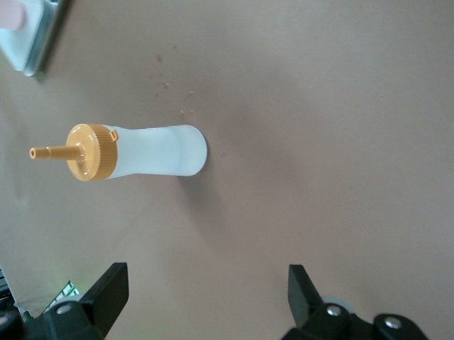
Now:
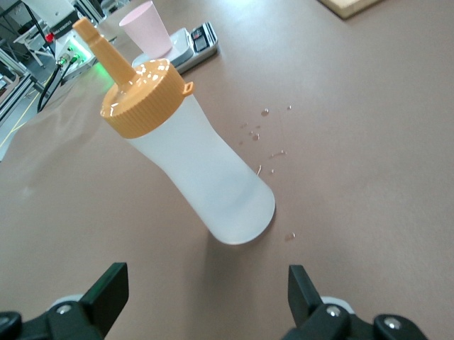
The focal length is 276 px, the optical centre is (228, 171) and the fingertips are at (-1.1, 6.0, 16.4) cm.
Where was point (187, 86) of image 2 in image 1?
[112, 134]
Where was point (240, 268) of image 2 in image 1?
[205, 185]
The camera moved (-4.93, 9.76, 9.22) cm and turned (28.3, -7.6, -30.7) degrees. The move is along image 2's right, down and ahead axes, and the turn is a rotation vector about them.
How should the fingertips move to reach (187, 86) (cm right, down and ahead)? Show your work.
In image 1: (112, 134)
Lens distortion: small
Corrected for the turn = (112, 134) rotated by (-28.3, 7.6, 30.7) degrees = (149, 222)
Shift in y = 222 − 86 = 136 px
Pixels from centre = 222 − 171 = 51 px
Depth = (focal length × move down − pixels from centre × move ahead) / shift = (276 × 9.76 − 51 × 9.22) / 136 = (2693.76 − 470.22) / 136 = 2223.54 / 136 = 16.3 cm
Right of the camera = (x − centre x) × depth / focal length = (187 − 228) × 16.3 / 276 = -2.4 cm
Down from the camera = (y − centre y) × depth / focal length = (86 − 171) × 16.3 / 276 = -5.0 cm
From the fingertips = (right, down, depth) − fingertips = (-2.4, -5.0, 16.3) − (-1.1, 6.0, 16.4) = (-1.3, -11.0, -0.1) cm
Between the fingers? no
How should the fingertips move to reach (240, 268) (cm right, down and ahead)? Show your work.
In image 1: (205, 185)
Lens distortion: small
Corrected for the turn = (205, 185) rotated by (-28.3, 7.6, 30.7) degrees = (195, 324)
Shift in y = 324 − 268 = 56 px
Pixels from centre = 324 − 171 = 153 px
Depth = (focal length × move down − pixels from centre × move ahead) / shift = (276 × 9.76 − 153 × 9.22) / 56 = (2693.76 − 1410.66) / 56 = 1283.1 / 56 = 22.9 cm
Right of the camera = (x − centre x) × depth / focal length = (240 − 228) × 22.9 / 276 = 1.0 cm
Down from the camera = (y − centre y) × depth / focal length = (268 − 171) × 22.9 / 276 = 8.0 cm
From the fingertips = (right, down, depth) − fingertips = (1.0, 8.0, 22.9) − (-1.1, 6.0, 16.4) = (2.1, 2.0, 6.5) cm
Between the fingers? no
